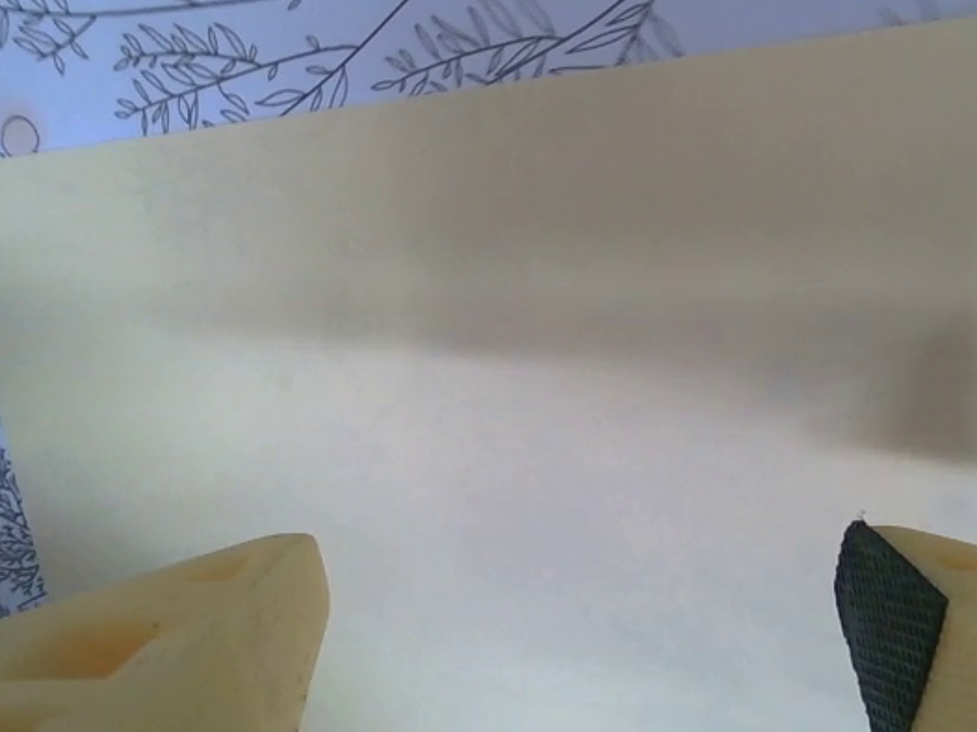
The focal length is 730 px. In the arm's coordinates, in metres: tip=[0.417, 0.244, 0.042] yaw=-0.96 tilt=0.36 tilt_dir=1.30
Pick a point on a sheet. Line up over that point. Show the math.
Sheet: pixel (537, 400)
Going straight down, the gripper lands at: (622, 475)
Gap right in the image ≈ -0.014 m
Gap up in the image ≈ 0.012 m
Image right, in the arm's axes = (cos(yaw), sin(yaw)) = (cos(-0.96), sin(-0.96)) = (0.574, -0.819)
Image up, in the arm's axes = (-sin(yaw), cos(yaw)) = (0.819, 0.574)
Move = gap right × image right + gap up × image up = -0.014 × (0.574, -0.819) + 0.012 × (0.819, 0.574) = (0.002, 0.018) m
Target = tip + move = (0.417, 0.244) + (0.002, 0.018) = (0.419, 0.262) m
Distance to move = √(0.002² + 0.018²) = 0.018 m
Lined up to begin with (within 0.02 m)? 0.018 < 0.02, so yes
